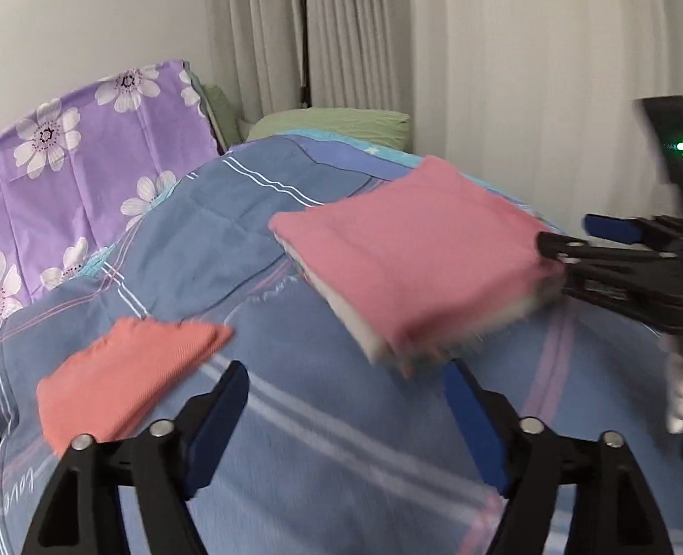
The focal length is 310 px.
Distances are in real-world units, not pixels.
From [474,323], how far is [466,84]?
719 mm

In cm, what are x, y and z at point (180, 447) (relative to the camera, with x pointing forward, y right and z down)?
(6.4, -4.2, 4.3)

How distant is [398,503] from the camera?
4.85 inches

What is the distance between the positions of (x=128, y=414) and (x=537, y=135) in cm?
87.9

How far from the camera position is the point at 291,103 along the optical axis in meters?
0.973

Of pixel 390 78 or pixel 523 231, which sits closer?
pixel 523 231

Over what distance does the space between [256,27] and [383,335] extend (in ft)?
3.908

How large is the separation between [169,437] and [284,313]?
0.207 meters

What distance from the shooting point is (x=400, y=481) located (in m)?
0.132

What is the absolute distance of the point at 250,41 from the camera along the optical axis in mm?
895

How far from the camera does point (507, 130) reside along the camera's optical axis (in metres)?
0.635

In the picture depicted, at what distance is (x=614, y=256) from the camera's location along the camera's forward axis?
11.4 cm

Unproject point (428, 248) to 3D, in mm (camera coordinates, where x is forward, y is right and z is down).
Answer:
(217, 62, -21)

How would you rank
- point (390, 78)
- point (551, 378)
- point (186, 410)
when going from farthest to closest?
point (390, 78) > point (551, 378) > point (186, 410)

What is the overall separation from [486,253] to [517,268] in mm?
25

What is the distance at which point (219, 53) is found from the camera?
3.264ft

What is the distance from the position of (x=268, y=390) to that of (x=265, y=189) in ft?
1.331

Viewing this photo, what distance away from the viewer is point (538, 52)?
477 mm

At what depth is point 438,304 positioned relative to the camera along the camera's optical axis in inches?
6.52

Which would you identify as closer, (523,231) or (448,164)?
(523,231)

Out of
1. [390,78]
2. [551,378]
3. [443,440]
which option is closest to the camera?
[443,440]

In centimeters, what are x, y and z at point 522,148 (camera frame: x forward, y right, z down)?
(63.6, 44.7, -32.5)
